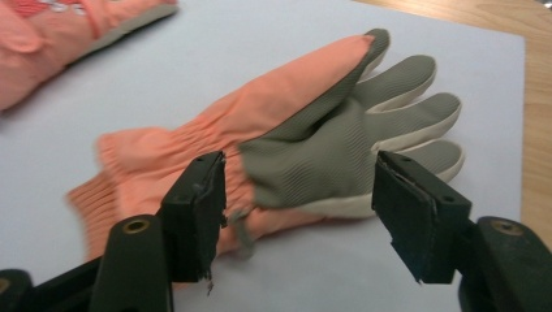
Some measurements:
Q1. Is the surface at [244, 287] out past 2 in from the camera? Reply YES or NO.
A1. YES

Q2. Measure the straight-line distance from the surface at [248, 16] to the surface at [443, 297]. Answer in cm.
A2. They're about 27.1 cm apart.

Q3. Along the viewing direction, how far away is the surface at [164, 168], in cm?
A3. Roughly 17.4 cm.

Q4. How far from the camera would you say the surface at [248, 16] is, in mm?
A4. 273 mm from the camera.

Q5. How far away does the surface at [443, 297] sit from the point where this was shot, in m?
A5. Somewhere near 0.148 m.

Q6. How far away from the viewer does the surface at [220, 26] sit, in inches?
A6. Estimated at 10.5 in.

